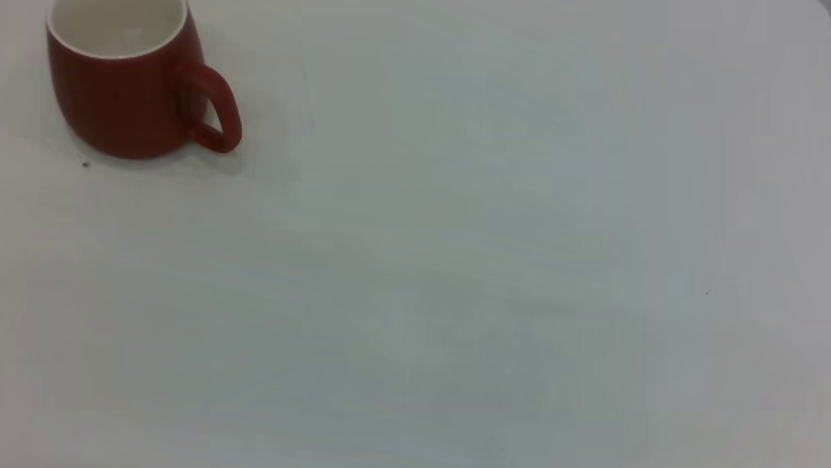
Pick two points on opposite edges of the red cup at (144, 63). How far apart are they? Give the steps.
Real size ≈ 9.1 cm
Opposite edges: (51, 74), (203, 57)
Size in pixels = sqrt((203 - 51)^2 + (74 - 57)^2) = 153 px
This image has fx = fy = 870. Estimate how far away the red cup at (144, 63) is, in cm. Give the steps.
Depth = focal length * real size / size in pixels = 870 * 9.1 / 153 = 51.7 cm
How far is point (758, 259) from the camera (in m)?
0.586
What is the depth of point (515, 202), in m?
0.593
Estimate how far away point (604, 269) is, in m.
0.571
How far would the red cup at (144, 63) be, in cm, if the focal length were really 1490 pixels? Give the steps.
Depth = focal length * real size / size in pixels = 1490 * 9.1 / 153 = 88.6 cm
